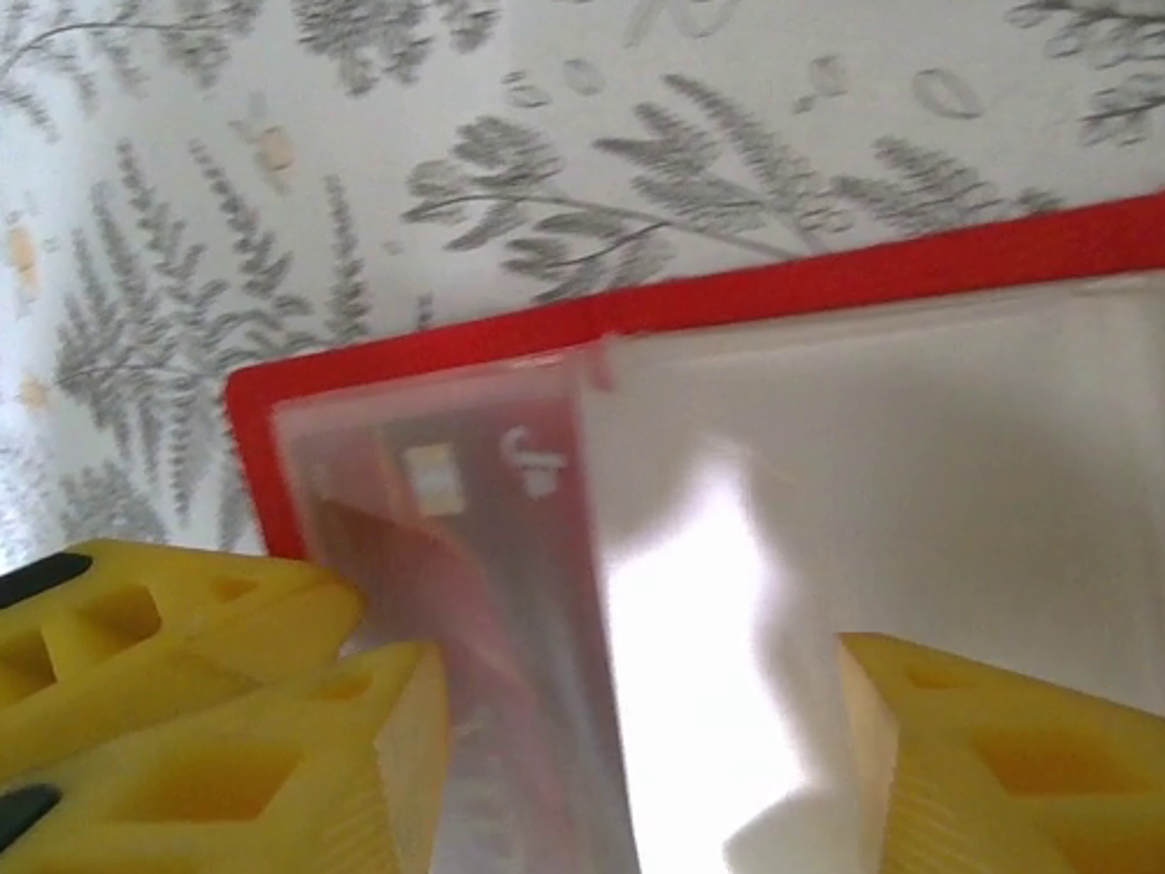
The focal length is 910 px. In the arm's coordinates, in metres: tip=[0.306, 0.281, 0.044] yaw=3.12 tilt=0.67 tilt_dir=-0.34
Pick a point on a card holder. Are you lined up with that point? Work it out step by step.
Card holder: at (922, 452)
Where the gripper would land if lowered vertically: (758, 578)
Error right in the image ≈ 0.020 m
Error up in the image ≈ 0.020 m
Image right, in the arm's axes = (cos(yaw), sin(yaw)) = (cos(3.12), sin(3.12)) = (-1.000, 0.022)
Image up, in the arm's axes = (-sin(yaw), cos(yaw)) = (-0.022, -1.000)
Move = error right · image right + error up · image up = 0.020 · (-1.000, 0.022) + 0.020 · (-0.022, -1.000) = (-0.020, -0.020) m
Target = tip + move = (0.306, 0.281) + (-0.020, -0.020) = (0.286, 0.261) m
Length of the move = √((-0.020)² + (-0.020)²) = 0.028 m
Lined up (within 0.02 m)? 0.028 ≥ 0.02, so no
